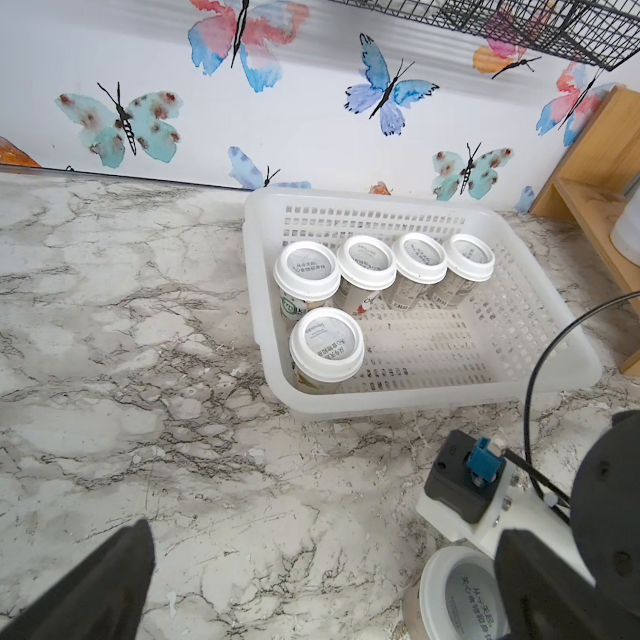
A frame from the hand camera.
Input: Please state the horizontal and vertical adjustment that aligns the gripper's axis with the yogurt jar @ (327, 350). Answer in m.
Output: In the gripper frame, pointing the fingers straight at the yogurt jar @ (327, 350) calls for a shift of 0.004 meters to the right and 0.077 meters down.
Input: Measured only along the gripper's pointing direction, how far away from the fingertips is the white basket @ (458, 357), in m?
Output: It's 0.355 meters.
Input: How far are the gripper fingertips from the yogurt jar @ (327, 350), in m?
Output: Around 0.244 meters, I'd say.
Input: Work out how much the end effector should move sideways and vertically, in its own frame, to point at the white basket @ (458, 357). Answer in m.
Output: It's 0.174 meters to the right and 0.157 meters down.
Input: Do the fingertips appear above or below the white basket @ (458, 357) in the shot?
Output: In the shot, the fingertips are below the white basket @ (458, 357).
